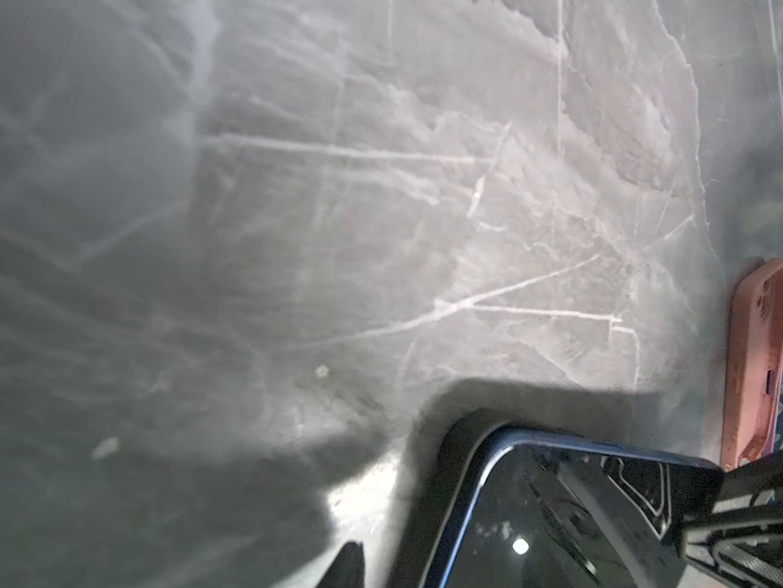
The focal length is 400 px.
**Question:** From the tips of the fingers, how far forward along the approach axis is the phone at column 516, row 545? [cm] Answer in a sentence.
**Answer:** Measured along the approach axis, the fingertips are short of the phone at column 516, row 545 by 2.1 centimetres.

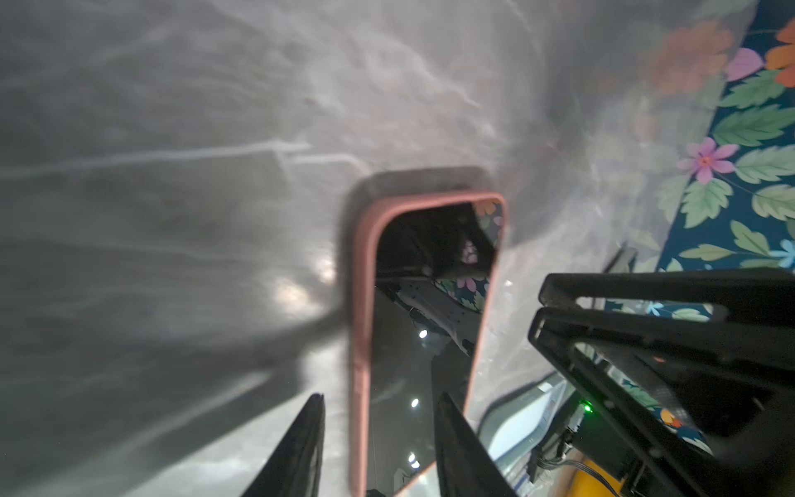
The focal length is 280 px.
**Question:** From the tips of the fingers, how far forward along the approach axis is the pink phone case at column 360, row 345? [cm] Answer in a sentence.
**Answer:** Measured along the approach axis, the fingertips are short of the pink phone case at column 360, row 345 by 1.6 centimetres.

